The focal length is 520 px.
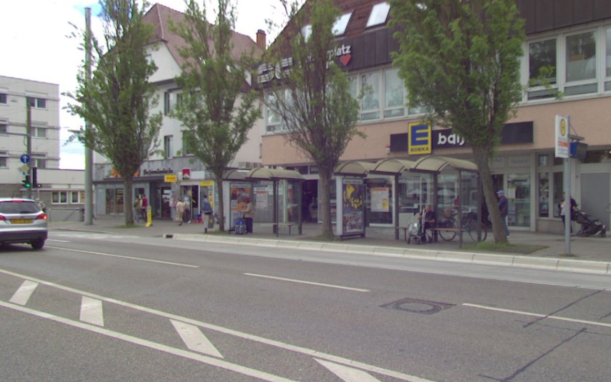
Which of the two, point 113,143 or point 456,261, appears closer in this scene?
point 456,261

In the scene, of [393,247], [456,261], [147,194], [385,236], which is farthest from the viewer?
[147,194]

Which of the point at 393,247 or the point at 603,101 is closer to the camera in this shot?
the point at 393,247

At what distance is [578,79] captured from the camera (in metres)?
18.2

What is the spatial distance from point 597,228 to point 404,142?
7.86m

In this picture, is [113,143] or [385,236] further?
[113,143]

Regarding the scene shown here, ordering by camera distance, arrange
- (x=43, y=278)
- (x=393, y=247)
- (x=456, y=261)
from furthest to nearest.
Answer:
(x=393, y=247) → (x=456, y=261) → (x=43, y=278)

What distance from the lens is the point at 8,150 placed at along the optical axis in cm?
5768

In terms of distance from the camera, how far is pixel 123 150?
1116 inches

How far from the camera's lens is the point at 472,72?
13784 millimetres

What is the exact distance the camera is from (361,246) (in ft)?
53.1

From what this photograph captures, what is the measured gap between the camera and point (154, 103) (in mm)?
36795

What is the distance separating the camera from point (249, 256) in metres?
14.1

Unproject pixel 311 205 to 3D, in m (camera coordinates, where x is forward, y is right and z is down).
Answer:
(29.47, 0.35, 0.82)

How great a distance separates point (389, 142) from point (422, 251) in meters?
9.50

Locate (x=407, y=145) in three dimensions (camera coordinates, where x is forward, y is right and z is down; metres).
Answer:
(22.08, 4.30, -1.86)

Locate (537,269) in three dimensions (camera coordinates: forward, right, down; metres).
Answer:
(11.69, 5.15, 1.71)

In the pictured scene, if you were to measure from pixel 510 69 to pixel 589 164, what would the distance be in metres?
6.88

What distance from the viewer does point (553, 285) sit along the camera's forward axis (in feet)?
29.4

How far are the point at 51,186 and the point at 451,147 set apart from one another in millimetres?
49935

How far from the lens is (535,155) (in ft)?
67.2

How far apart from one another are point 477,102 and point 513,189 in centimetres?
860

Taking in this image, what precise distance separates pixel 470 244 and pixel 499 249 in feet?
6.44
